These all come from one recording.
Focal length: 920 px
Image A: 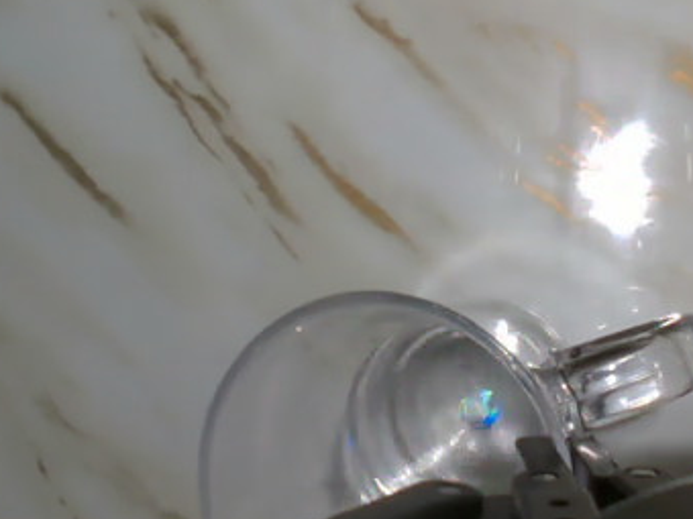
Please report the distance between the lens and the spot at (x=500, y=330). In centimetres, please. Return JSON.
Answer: {"estimate_cm": 37.2}
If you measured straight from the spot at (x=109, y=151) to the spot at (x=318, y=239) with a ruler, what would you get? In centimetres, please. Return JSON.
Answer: {"estimate_cm": 10.4}
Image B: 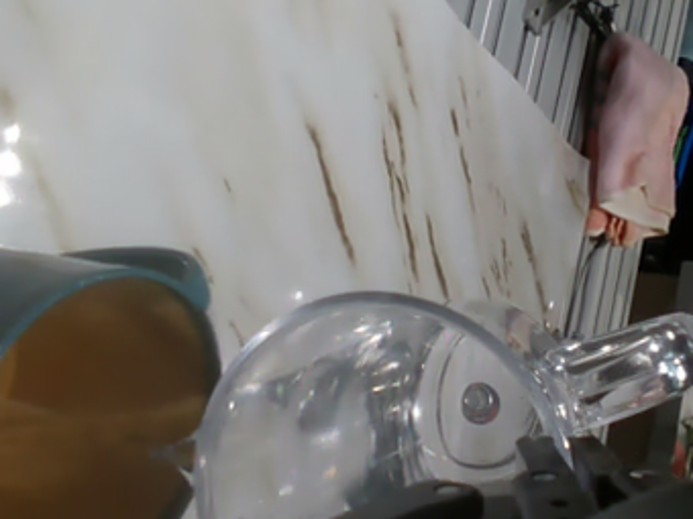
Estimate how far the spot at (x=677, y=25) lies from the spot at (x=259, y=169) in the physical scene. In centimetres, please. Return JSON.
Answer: {"estimate_cm": 78.1}
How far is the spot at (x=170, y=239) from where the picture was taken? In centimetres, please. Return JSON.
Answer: {"estimate_cm": 38.9}
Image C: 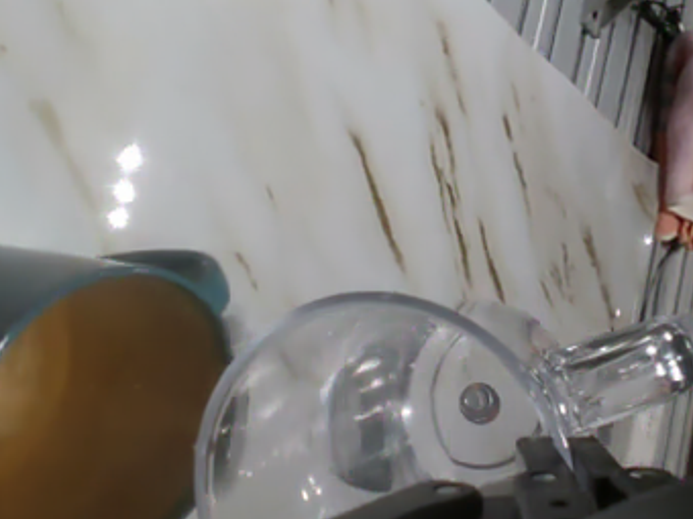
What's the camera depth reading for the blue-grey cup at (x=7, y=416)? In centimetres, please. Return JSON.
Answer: {"estimate_cm": 32.6}
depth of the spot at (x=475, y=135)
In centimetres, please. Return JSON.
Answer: {"estimate_cm": 56.5}
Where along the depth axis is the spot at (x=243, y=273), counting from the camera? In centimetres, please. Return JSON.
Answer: {"estimate_cm": 42.3}
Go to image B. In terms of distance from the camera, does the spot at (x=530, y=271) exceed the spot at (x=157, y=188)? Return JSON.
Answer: {"estimate": true}
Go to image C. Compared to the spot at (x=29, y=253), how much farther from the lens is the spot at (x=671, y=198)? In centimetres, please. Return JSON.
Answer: {"estimate_cm": 53.5}
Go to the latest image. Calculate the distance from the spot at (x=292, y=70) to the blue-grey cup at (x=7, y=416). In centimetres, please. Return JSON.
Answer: {"estimate_cm": 19.9}
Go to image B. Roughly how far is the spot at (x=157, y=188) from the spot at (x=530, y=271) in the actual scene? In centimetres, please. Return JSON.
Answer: {"estimate_cm": 42.6}
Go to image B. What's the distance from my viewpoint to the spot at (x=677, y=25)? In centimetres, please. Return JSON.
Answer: {"estimate_cm": 104.7}
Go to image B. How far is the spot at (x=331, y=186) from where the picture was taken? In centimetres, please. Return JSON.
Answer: {"estimate_cm": 48.4}
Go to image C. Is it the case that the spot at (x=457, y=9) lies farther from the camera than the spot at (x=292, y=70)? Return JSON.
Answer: {"estimate": true}
